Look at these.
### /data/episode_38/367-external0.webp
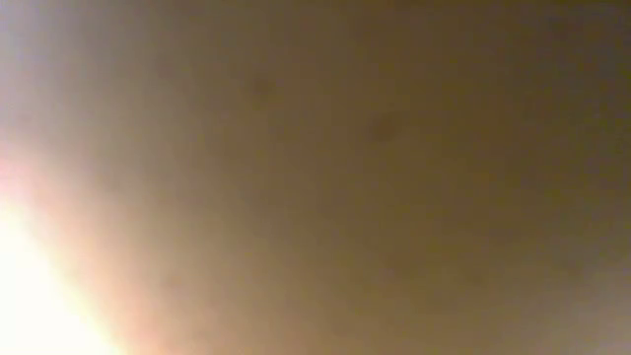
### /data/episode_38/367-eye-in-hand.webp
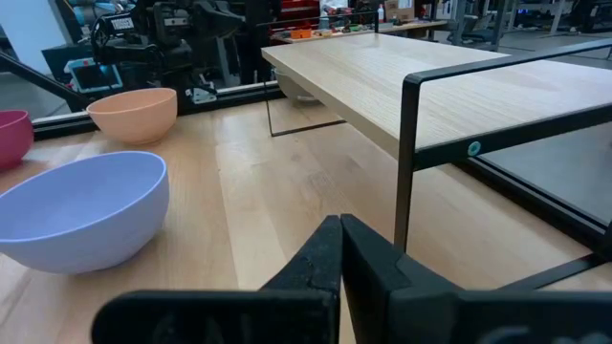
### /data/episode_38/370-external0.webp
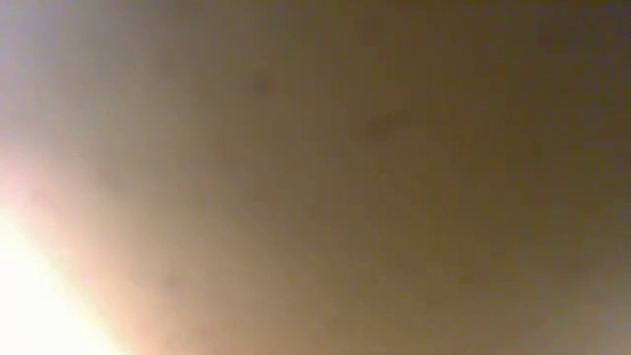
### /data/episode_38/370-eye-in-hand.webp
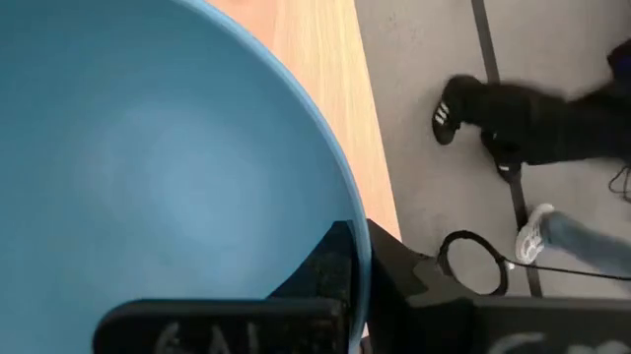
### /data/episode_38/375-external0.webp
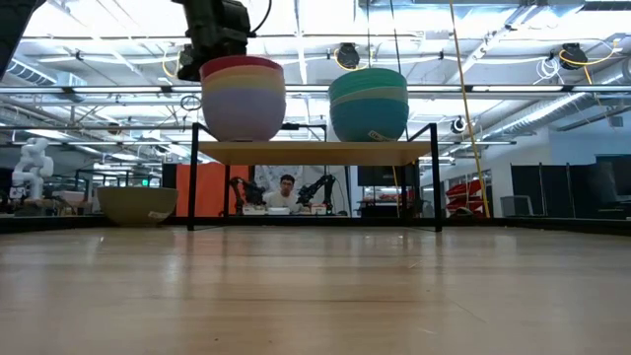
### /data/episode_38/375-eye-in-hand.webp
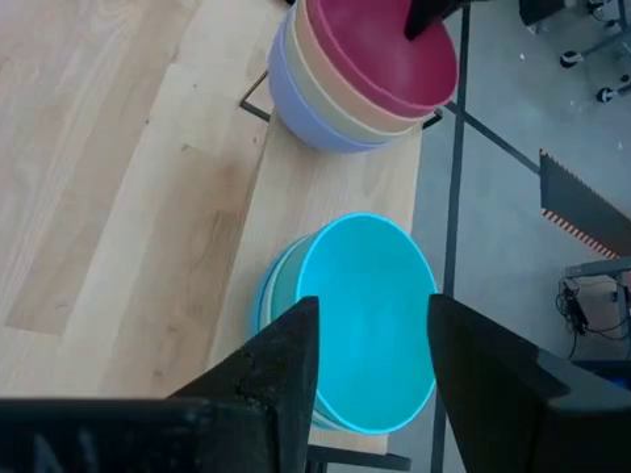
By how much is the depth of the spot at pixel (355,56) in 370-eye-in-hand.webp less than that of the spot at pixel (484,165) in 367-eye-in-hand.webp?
19.4 cm
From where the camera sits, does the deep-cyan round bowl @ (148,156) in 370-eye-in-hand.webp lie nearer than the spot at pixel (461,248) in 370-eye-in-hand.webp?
yes
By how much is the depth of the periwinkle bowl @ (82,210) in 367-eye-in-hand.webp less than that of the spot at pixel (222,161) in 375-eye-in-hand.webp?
22.0 cm
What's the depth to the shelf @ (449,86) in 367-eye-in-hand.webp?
~22.3 cm
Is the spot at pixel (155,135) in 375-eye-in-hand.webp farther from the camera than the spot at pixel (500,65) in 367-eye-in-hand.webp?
yes
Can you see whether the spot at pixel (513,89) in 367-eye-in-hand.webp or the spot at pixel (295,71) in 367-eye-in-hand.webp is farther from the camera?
the spot at pixel (295,71) in 367-eye-in-hand.webp
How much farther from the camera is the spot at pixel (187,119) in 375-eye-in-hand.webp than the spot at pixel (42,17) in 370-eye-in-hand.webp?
44.5 cm
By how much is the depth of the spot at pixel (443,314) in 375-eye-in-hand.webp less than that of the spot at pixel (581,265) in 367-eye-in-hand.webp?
16.7 cm
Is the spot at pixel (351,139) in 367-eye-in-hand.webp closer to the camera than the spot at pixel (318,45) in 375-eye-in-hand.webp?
no
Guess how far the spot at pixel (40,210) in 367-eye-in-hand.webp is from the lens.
~30.5 cm
